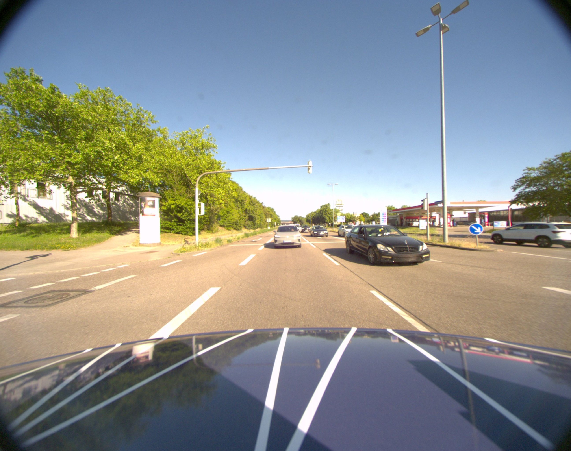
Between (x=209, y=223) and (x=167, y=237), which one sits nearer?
(x=167, y=237)

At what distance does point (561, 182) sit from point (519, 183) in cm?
317

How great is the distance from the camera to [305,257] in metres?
10.2

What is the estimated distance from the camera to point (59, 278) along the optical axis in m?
7.22

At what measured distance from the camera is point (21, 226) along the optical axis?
2013 cm

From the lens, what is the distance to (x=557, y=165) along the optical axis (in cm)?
1953

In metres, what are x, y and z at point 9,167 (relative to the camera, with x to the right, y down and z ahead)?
(-18.77, -4.06, 13.59)

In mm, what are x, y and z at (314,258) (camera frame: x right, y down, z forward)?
(1401, 1504, 9943)

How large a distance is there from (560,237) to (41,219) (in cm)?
5299

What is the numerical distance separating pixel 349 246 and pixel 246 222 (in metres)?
46.2

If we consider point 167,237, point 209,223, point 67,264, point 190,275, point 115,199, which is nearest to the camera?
point 190,275

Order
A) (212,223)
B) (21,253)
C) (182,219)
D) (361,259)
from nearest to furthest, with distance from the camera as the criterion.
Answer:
(361,259) < (21,253) < (182,219) < (212,223)

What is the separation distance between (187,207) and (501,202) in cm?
6453

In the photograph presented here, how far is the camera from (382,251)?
304 inches

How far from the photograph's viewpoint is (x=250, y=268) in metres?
8.09

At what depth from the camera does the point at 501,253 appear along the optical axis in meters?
9.90

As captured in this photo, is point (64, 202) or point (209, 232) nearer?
point (209, 232)

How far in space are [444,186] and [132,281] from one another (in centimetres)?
1658

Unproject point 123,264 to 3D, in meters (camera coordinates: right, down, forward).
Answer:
(-7.73, 1.74, 9.48)

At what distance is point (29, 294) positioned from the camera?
5.48 meters

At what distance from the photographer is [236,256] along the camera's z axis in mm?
11341

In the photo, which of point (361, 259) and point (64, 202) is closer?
point (361, 259)

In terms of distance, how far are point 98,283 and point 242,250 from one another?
27.0 ft
